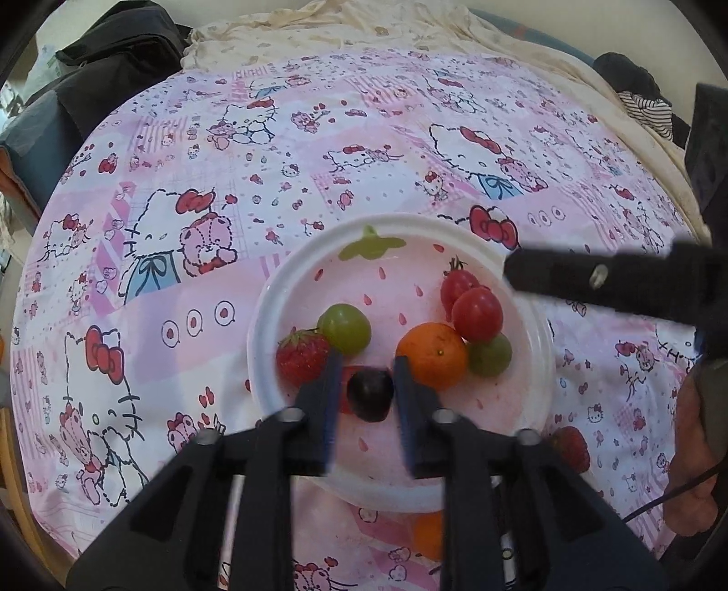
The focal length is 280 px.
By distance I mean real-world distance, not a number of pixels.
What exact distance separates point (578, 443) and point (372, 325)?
0.552 ft

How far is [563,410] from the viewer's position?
15.6cm

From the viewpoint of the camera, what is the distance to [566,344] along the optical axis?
0.568 feet

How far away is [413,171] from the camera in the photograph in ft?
0.784

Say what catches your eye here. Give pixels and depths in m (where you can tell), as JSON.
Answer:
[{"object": "striped garment", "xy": [646, 105]}, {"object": "strawberry", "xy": [303, 357], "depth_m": 0.142}, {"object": "dark round fruit", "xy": [370, 396], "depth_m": 0.100}, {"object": "white plate", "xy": [264, 328], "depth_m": 0.157}, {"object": "pink cartoon bedspread", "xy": [191, 150], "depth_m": 0.246}]

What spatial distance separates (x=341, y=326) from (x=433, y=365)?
5.7cm

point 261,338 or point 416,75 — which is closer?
point 261,338

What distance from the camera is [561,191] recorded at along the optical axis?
0.825 ft

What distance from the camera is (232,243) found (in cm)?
18.4

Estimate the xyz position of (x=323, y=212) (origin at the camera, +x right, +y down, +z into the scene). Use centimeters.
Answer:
(-3.3, -6.2, 21.2)

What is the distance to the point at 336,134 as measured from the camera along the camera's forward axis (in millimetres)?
282

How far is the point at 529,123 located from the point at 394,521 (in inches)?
20.91

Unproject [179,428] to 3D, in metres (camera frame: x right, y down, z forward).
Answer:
(-0.121, 0.089, 0.137)

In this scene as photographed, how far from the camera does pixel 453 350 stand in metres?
0.149

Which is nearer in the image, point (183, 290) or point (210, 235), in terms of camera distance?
point (183, 290)

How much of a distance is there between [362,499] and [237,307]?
0.447 feet

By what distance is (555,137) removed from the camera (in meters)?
0.333
